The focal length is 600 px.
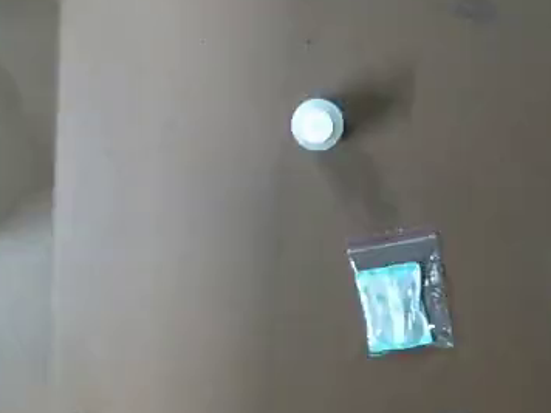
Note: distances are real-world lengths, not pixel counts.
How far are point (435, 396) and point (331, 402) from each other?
0.359 ft

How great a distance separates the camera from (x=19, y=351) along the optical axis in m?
0.665

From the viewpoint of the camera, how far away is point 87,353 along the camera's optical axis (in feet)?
2.155

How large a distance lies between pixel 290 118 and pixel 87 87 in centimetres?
20.6

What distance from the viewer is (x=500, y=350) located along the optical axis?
23.78 inches

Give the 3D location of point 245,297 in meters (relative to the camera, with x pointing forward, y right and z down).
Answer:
(0.626, -0.031, 0.095)

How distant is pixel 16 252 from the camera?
646 mm

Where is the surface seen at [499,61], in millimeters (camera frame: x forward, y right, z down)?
(559, 212, -138)

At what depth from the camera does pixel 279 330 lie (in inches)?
24.71

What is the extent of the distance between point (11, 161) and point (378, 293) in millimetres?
402

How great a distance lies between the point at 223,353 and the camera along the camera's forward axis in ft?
2.096

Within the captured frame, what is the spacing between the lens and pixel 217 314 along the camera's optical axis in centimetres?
63.3

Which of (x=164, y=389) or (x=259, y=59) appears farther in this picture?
(x=164, y=389)

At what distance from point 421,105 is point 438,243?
0.138 metres

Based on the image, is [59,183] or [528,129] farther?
[59,183]

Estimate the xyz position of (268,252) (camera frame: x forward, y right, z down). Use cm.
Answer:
(61.5, -0.7, 4.8)

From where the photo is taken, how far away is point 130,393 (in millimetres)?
659

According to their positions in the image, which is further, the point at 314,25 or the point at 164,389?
the point at 164,389

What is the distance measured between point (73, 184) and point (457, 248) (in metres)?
0.397

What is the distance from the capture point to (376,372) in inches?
24.53

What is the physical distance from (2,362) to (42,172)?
22.1 centimetres
